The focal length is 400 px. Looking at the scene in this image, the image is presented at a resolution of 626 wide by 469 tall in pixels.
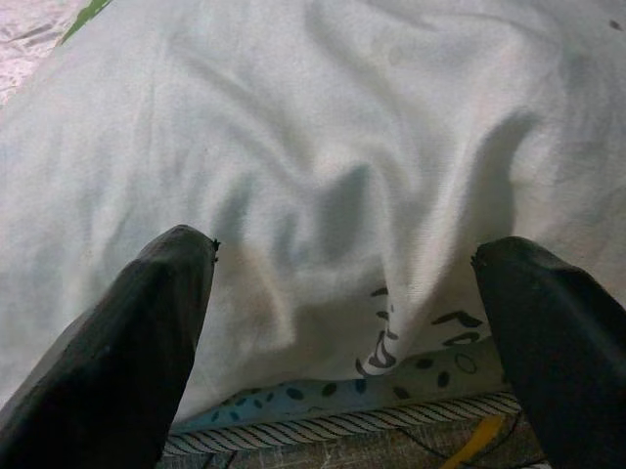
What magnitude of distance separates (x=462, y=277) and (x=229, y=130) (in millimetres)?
77

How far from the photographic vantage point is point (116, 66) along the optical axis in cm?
13.5

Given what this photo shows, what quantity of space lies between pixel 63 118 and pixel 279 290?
9.4 centimetres

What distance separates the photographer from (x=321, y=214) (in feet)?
0.352

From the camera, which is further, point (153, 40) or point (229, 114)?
point (153, 40)

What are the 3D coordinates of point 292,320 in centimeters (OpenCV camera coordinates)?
(-0.6, 2.7, 12.2)

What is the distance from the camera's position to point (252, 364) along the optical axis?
0.129 meters

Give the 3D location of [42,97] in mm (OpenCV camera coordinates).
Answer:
(-98, -48, 144)

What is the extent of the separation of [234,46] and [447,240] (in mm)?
86

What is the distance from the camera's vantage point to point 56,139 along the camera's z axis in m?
0.133

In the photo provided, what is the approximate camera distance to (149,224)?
0.118 metres

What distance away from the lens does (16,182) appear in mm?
134

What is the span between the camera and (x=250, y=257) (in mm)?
114

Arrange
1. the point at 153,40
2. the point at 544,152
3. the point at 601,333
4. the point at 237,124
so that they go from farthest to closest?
the point at 153,40, the point at 237,124, the point at 544,152, the point at 601,333

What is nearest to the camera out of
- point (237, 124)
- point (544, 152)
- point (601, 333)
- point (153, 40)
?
point (601, 333)

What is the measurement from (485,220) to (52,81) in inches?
6.11

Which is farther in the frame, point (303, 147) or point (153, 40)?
point (153, 40)

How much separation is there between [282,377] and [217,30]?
117mm

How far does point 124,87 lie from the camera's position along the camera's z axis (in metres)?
0.129

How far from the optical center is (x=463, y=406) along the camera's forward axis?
0.190m

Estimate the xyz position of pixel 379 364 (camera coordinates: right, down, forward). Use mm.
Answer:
(22, 44, 133)

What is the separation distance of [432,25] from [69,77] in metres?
0.124

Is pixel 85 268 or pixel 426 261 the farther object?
pixel 85 268
